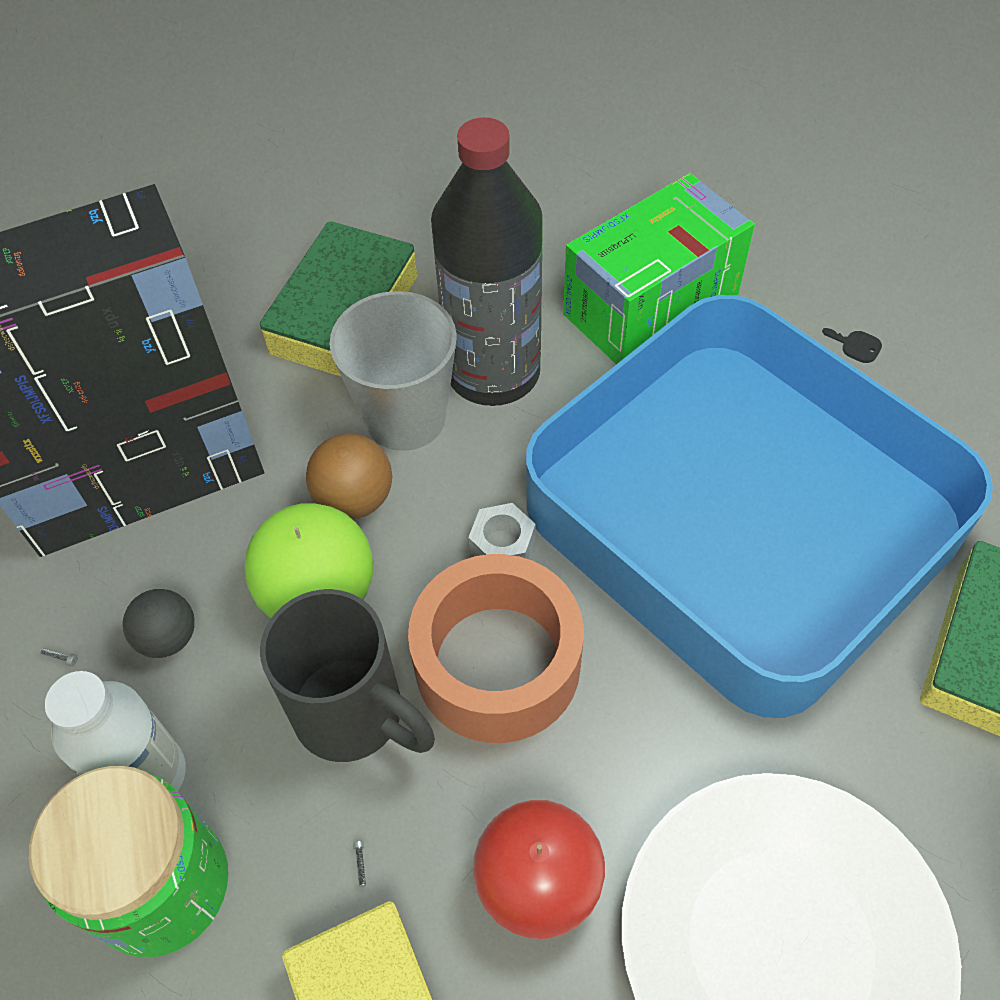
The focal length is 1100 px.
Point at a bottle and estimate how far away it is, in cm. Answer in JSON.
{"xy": [109, 729], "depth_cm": 56.6}
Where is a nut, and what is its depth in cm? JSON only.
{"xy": [499, 522], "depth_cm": 72.9}
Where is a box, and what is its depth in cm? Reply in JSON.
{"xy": [109, 376], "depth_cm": 63.3}
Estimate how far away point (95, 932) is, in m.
0.54
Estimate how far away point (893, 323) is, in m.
0.83
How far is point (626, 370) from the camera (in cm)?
74.9
